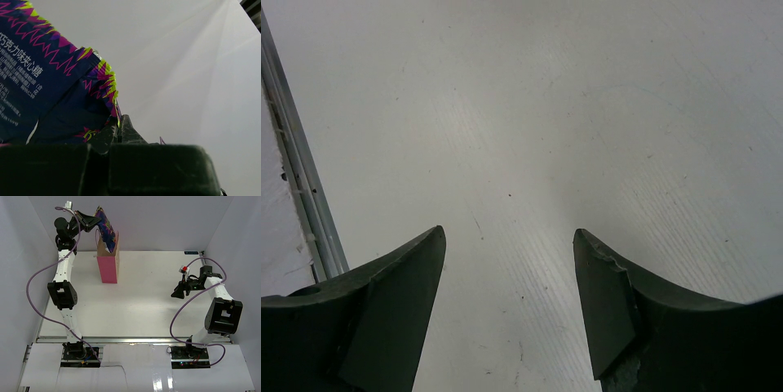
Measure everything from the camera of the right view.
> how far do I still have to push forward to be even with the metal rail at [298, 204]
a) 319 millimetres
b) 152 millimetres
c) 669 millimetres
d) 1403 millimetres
b) 152 millimetres
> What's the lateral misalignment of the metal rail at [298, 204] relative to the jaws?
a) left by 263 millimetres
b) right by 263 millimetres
a) left by 263 millimetres
